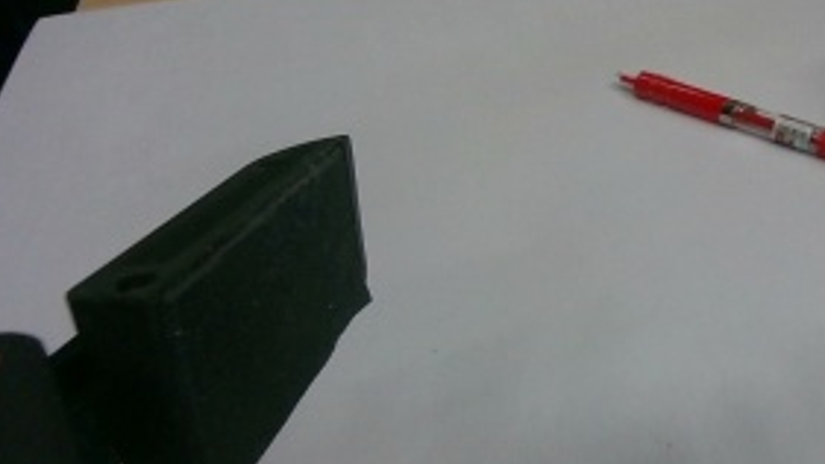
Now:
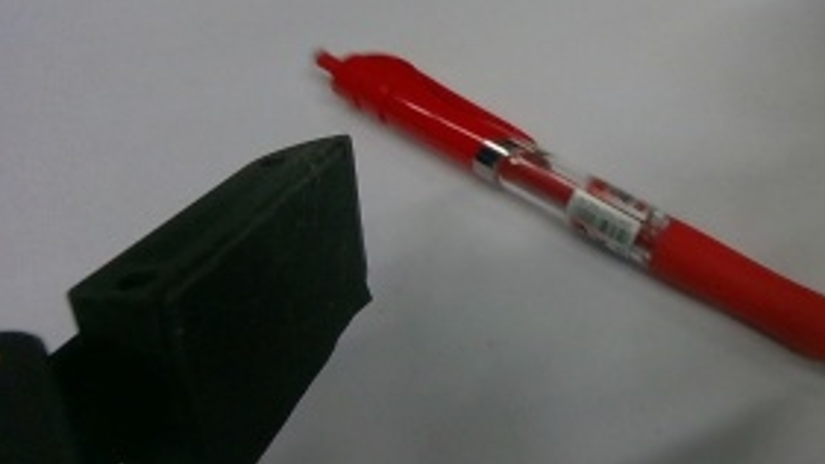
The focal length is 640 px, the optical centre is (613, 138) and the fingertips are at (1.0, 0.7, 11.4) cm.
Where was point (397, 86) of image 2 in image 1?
[673, 85]
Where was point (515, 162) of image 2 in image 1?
[741, 111]
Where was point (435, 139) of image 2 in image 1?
[699, 106]
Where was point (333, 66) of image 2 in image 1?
[631, 79]
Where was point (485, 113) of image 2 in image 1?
[719, 93]
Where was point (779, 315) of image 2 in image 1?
out of view
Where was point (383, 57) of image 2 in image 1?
[656, 74]
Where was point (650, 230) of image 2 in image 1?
[815, 134]
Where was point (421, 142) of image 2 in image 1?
[684, 112]
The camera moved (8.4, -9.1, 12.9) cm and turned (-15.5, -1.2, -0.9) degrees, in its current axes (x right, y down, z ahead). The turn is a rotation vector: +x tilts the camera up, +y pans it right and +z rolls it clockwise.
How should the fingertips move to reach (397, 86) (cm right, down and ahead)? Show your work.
Match in image 1: (673, 85)
Lens distortion: small
With the camera's turn undone = (673, 85) rotated by (15.5, 1.2, 0.9) degrees = (693, -97)
Disparity in x = 693 - 397 = 296 px
Pixels from centre = 693 - 613 = 80 px
Depth = (focal length * move right - pixels from centre * move ahead) / disparity = (640 * 8.4 - 80 * 12.9) / 296 = (5376 - 1032) / 296 = 4344 / 296 = 14.7 cm
Right of the camera = (x - centre x) * depth / focal length = (397 - 613) * 14.7 / 640 = -5.0 cm
Down from the camera = (y - centre y) * depth / focal length = (86 - 138) * 14.7 / 640 = -1.2 cm
Offset = (right, down, depth) - fingertips = (-5.0, -1.2, 14.7) - (1.0, 0.7, 11.4) = (-6.0, -1.9, 3.3) cm
Between the fingers? no
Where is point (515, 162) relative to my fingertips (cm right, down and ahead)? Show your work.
Match in image 1: (741, 111)
Lens distortion: small
With the camera's turn undone = (741, 111) rotated by (15.5, 1.2, 0.9) degrees = (764, -67)
Disparity in x = 764 - 515 = 249 px
Pixels from centre = 764 - 613 = 151 px
Depth = (focal length * move right - pixels from centre * move ahead) / disparity = (640 * 8.4 - 151 * 12.9) / 249 = (5376 - 1947.9) / 249 = 3428.1 / 249 = 13.8 cm
Right of the camera = (x - centre x) * depth / focal length = (515 - 613) * 13.8 / 640 = -2.1 cm
Down from the camera = (y - centre y) * depth / focal length = (162 - 138) * 13.8 / 640 = 0.5 cm
Offset = (right, down, depth) - fingertips = (-2.1, 0.5, 13.8) - (1.0, 0.7, 11.4) = (-3.1, -0.2, 2.4) cm
Between the fingers? no
